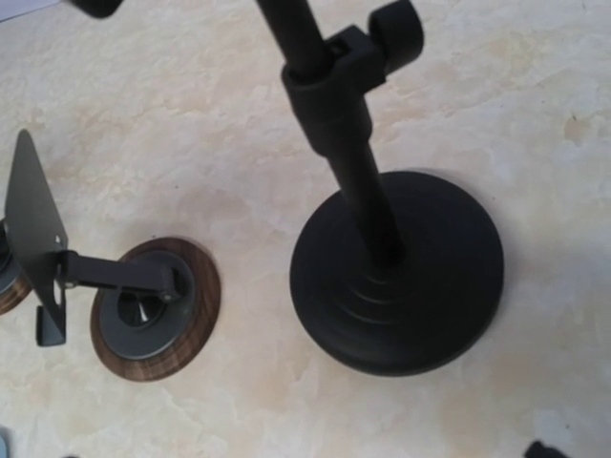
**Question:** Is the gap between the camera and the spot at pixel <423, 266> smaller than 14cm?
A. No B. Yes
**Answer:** A. No

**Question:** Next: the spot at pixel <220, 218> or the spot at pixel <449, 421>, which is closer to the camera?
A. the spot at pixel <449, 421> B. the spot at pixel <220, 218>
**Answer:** A. the spot at pixel <449, 421>

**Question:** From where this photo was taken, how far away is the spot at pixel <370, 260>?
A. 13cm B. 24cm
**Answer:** B. 24cm

